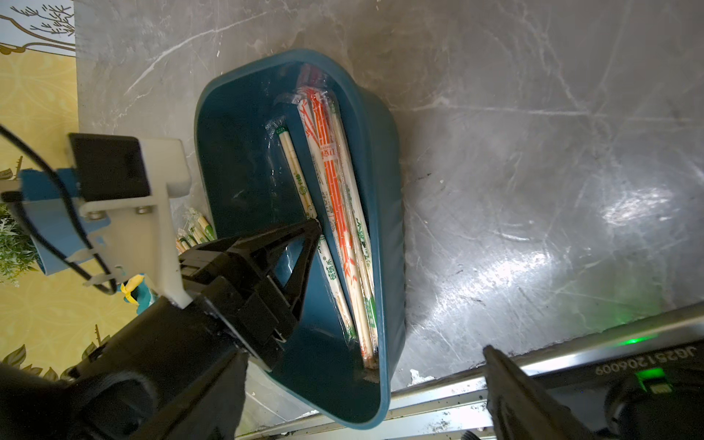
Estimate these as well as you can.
Input: depth from camera for the storage box at pixel (235, 160)
No need to be exact.
Output: 21 centimeters
Input: what is distance of the point at (174, 116) to the camera
No need to be exact.
Output: 32 centimeters
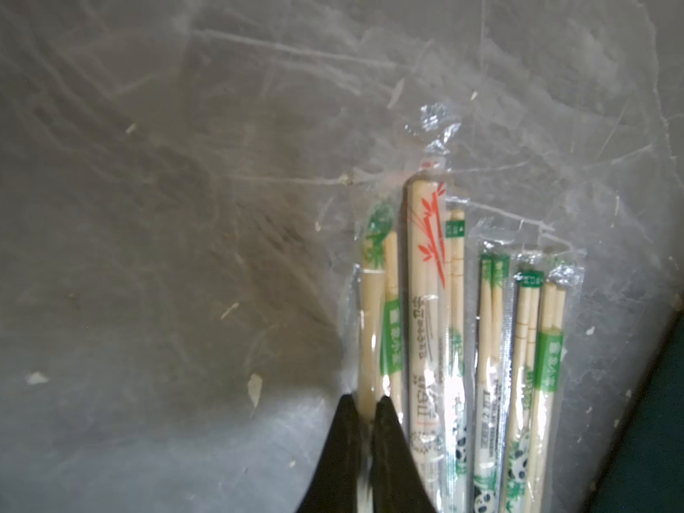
Input: depth from camera for the point at (287, 264)
No need to be exact.
Output: 10 centimeters
Input: what is distance of the point at (259, 433) to the camera
No need to be exact.
Output: 11 centimeters
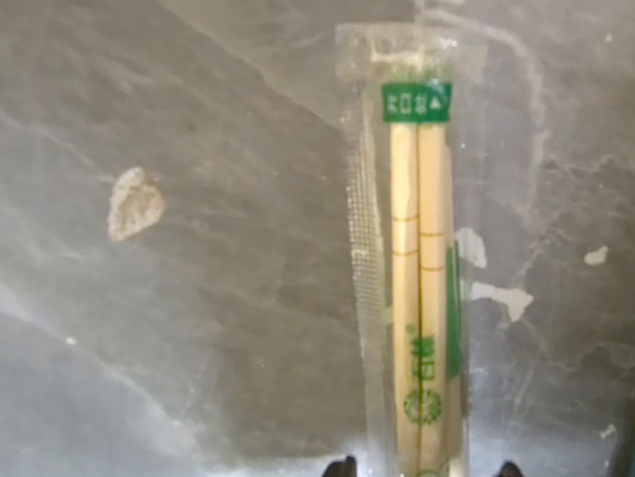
Input: depth from camera for the grey marble table at pixel (29, 106)
No need to be exact.
Output: 9 centimeters
Input: what is distance of the point at (13, 328) to the camera
No need to be exact.
Output: 10 centimeters
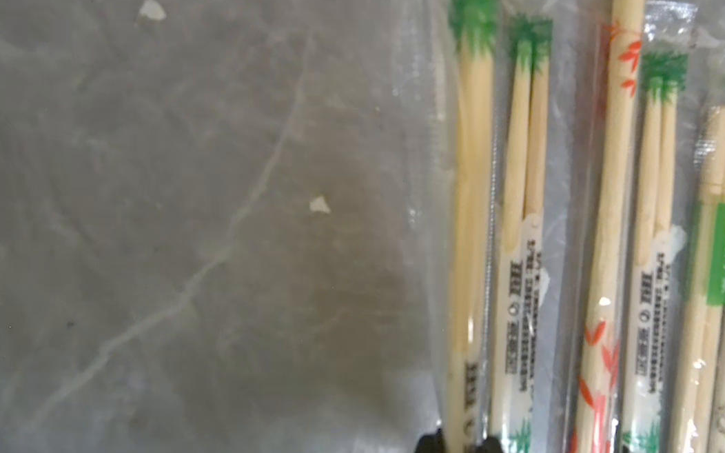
Input: depth from camera for the grey marble tabletop at pixel (70, 157)
No need to be exact.
Output: 10 centimeters
Input: what is distance of the point at (338, 404) to the camera
No need to be exact.
Output: 12 centimeters
